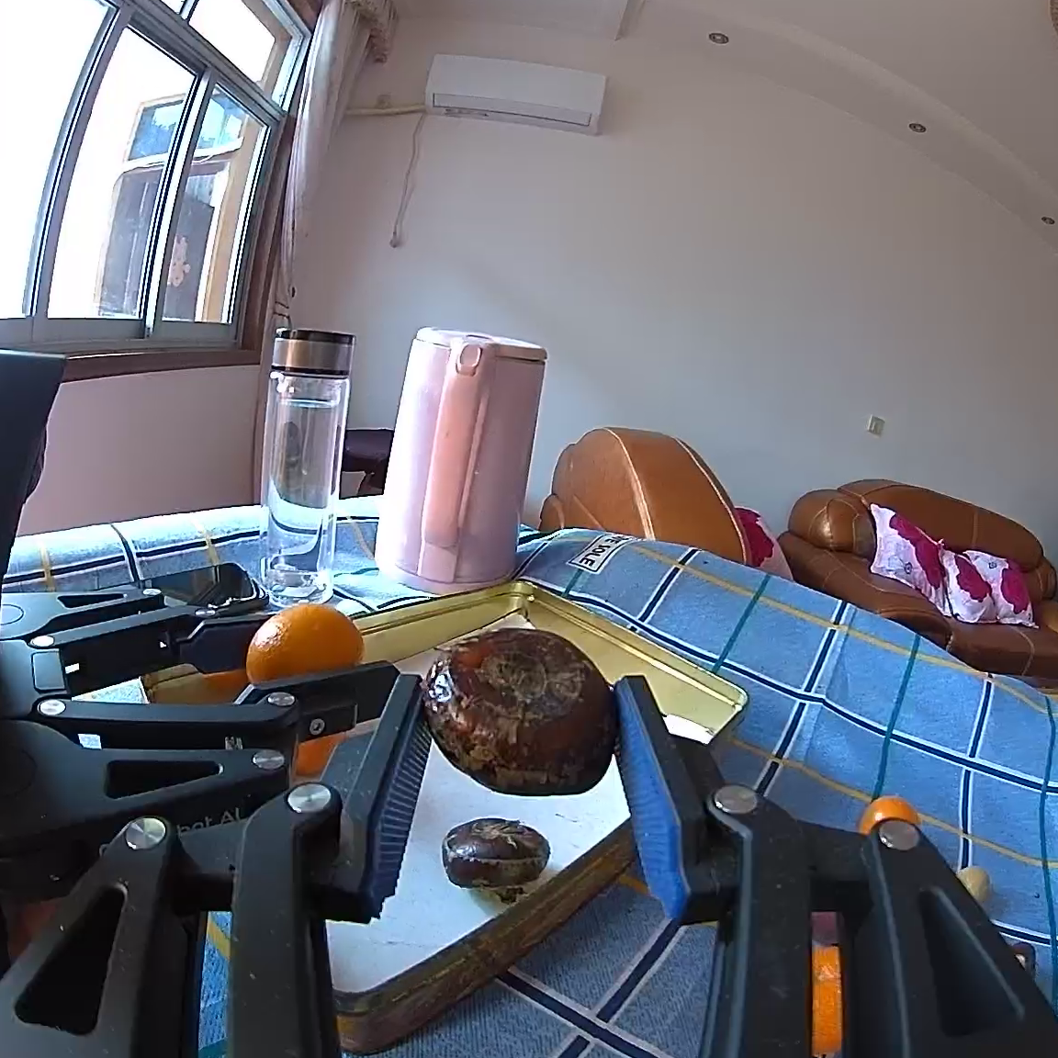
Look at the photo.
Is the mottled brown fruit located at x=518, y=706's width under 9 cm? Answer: Yes
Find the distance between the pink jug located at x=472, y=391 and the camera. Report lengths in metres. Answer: 0.393
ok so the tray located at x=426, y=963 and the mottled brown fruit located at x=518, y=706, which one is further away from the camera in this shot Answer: tray
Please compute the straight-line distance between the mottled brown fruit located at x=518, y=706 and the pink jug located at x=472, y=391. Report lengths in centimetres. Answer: 32.5
